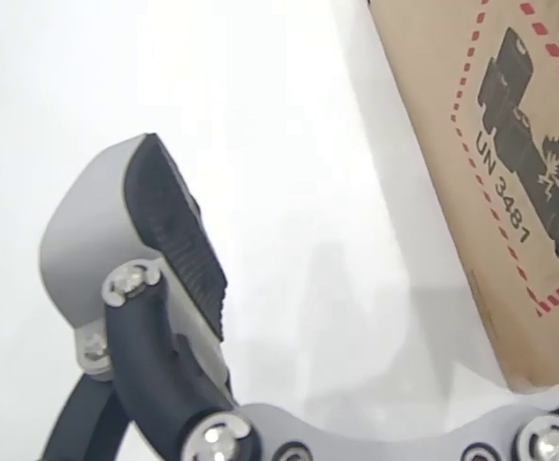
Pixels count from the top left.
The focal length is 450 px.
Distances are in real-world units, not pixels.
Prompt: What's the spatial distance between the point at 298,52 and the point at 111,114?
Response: roughly 123 millimeters

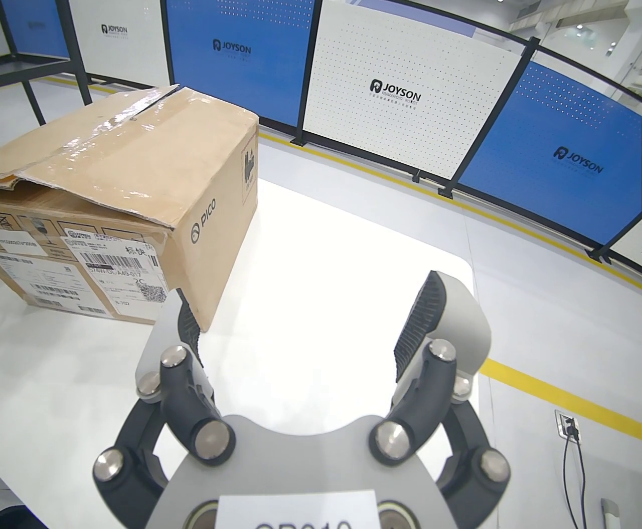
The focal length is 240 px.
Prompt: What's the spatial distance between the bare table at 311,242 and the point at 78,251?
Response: roughly 316 millimeters

